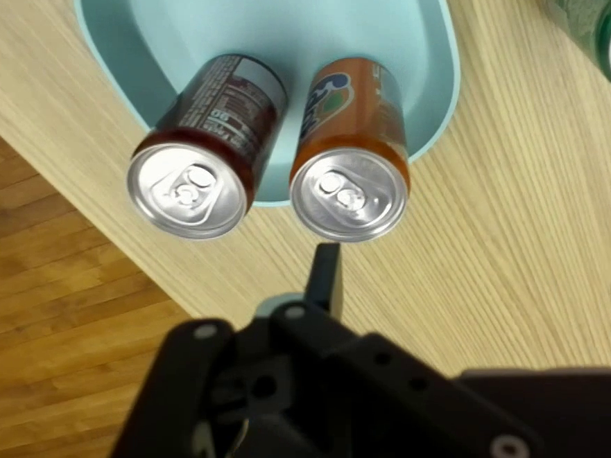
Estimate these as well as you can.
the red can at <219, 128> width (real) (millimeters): 53
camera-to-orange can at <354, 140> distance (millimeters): 219
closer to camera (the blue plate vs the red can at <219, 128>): red can
